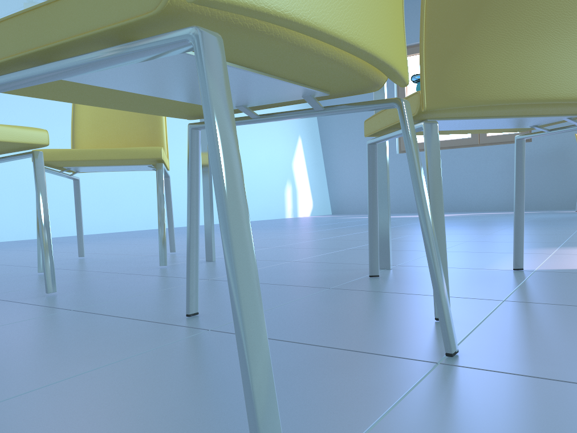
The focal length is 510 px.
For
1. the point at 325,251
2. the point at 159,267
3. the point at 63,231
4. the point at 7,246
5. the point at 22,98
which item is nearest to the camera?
the point at 159,267

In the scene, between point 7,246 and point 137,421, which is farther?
point 7,246

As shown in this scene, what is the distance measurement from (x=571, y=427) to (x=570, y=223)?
2.88 m

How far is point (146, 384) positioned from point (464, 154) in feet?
18.3

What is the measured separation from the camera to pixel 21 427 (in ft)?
1.48

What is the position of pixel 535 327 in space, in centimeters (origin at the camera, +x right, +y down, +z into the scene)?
(35, 16, 72)

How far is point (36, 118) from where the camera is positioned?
3487 mm

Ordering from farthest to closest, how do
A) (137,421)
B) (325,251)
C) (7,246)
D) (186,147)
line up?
(186,147)
(7,246)
(325,251)
(137,421)

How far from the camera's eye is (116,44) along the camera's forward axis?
431 millimetres

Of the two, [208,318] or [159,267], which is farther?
[159,267]

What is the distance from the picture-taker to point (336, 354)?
0.63 m

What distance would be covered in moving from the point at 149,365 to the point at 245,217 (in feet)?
1.17

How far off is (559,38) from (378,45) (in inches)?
18.1

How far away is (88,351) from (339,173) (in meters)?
5.93

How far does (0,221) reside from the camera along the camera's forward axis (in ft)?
10.8

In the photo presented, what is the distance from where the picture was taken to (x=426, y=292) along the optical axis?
1.01m

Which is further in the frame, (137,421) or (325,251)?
(325,251)

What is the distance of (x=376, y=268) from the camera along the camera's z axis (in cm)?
122

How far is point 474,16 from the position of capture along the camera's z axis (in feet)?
2.61

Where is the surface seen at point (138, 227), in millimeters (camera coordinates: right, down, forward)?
(-1230, 89, 4157)

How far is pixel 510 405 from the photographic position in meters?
0.46

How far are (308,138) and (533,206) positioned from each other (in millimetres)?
2708

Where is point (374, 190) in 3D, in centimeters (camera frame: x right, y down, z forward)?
(20, -6, 120)
